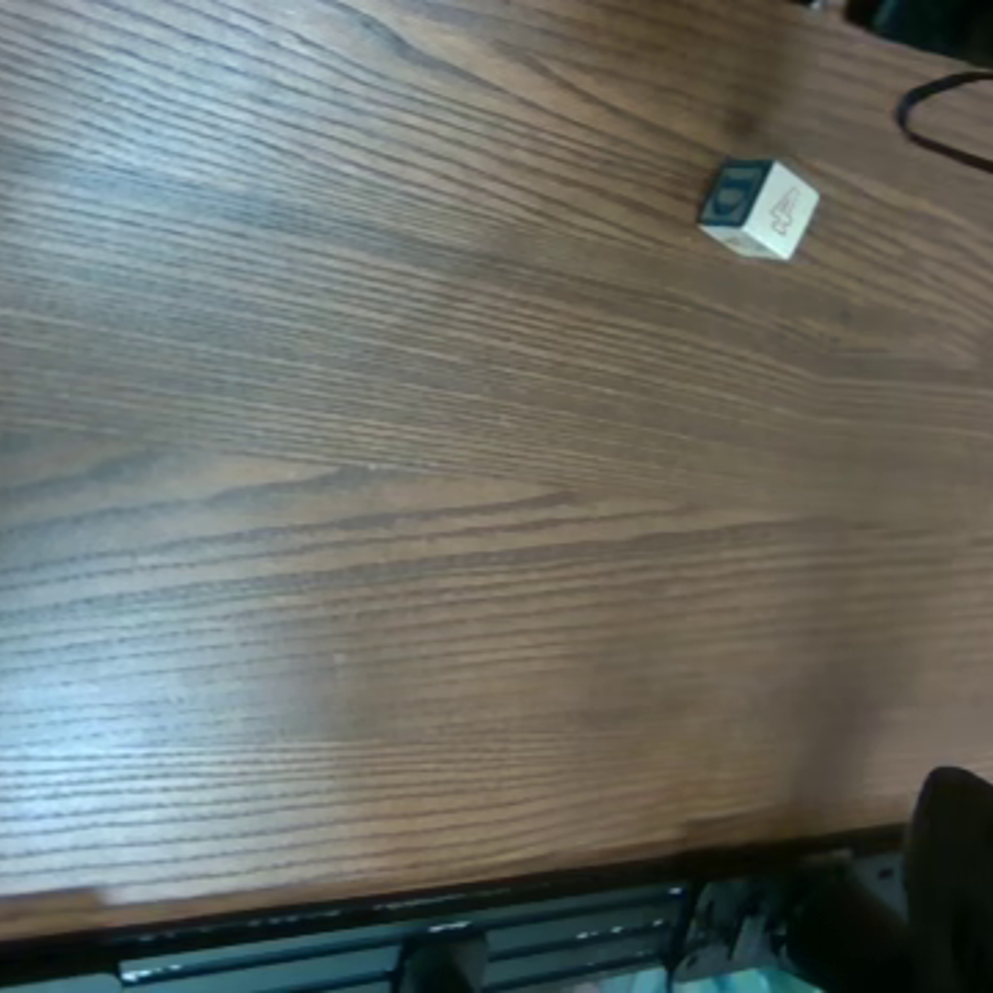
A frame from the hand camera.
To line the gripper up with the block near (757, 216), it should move 13 centimetres right and 2 centimetres up.
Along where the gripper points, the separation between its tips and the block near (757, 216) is 30 centimetres.
